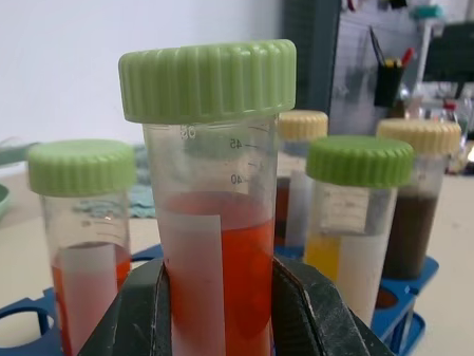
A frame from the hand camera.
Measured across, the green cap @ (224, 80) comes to 1.2 centimeters.
